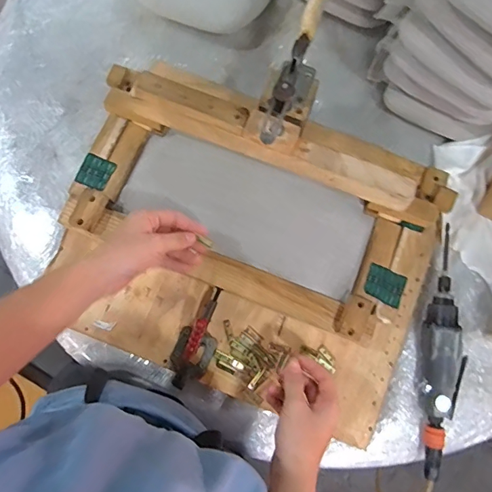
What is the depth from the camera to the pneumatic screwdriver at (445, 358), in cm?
64.0
